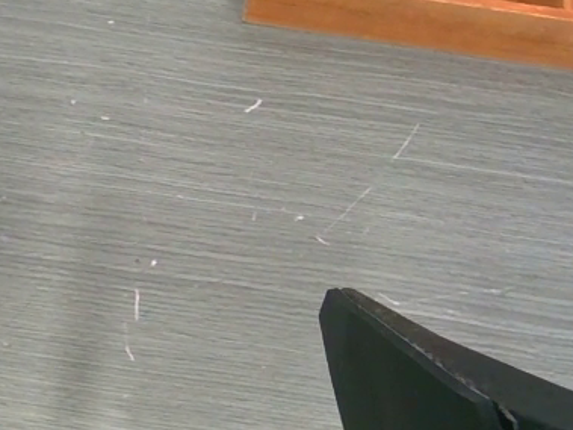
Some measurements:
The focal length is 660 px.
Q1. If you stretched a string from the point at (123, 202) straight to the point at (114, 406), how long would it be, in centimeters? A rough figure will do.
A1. Roughly 11 cm.

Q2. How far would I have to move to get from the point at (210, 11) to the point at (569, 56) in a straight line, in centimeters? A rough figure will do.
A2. Roughly 22 cm.

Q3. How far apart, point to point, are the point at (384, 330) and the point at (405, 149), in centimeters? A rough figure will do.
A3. Roughly 30 cm.

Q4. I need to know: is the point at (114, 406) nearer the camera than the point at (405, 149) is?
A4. Yes.

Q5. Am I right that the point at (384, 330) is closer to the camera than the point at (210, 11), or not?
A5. Yes.

